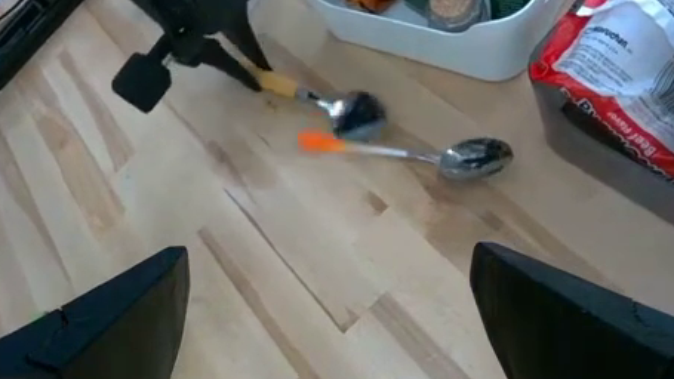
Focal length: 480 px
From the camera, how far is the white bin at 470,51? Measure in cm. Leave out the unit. 33.7
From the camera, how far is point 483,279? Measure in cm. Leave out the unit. 11.7
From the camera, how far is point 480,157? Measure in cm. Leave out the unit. 32.9
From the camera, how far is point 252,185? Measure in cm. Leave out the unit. 41.3
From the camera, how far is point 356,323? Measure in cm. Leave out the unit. 34.0
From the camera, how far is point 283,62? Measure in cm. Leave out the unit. 45.0
